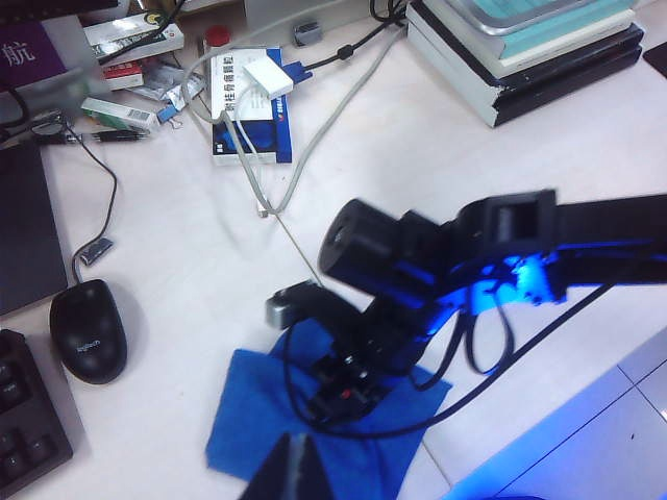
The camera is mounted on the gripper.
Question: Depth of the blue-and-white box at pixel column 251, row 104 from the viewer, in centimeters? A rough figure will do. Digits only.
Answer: 62

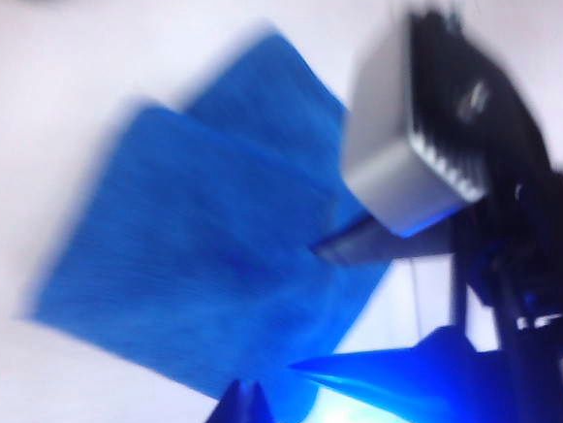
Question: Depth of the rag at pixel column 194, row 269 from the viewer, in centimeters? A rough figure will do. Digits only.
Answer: 22

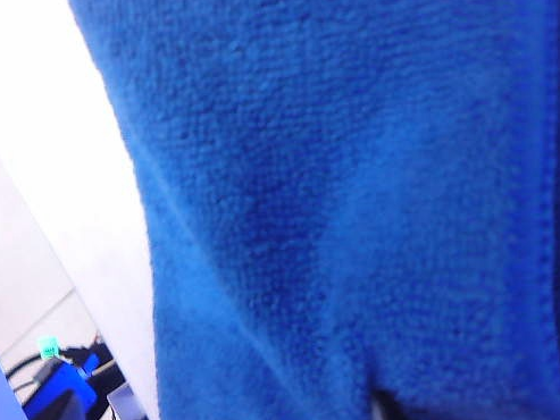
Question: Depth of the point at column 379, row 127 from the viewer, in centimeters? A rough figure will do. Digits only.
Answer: 12

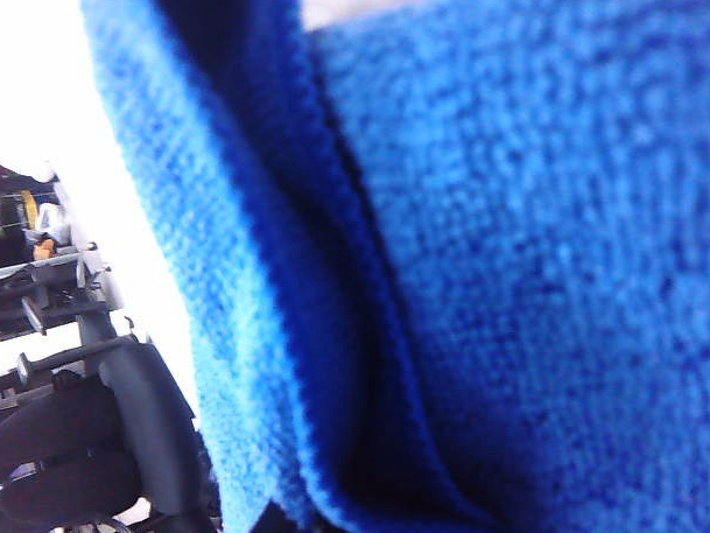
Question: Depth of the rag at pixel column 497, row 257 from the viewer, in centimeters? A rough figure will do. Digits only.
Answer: 7

